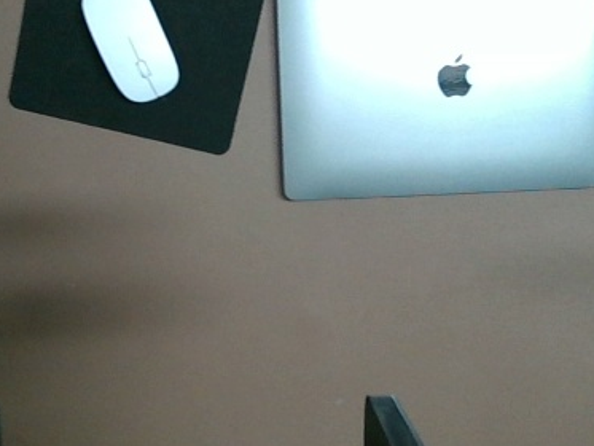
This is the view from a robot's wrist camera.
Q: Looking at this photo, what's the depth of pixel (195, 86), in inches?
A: 21.2 inches or so.
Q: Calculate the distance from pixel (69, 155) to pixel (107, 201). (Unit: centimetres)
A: Around 5.5 centimetres, point to point.
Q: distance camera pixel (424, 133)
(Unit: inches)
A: About 22.1 inches from the camera.
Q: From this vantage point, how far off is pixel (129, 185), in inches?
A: Maybe 21.7 inches.
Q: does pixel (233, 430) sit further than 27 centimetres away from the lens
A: yes
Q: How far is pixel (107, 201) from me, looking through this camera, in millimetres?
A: I'd estimate 553 millimetres.
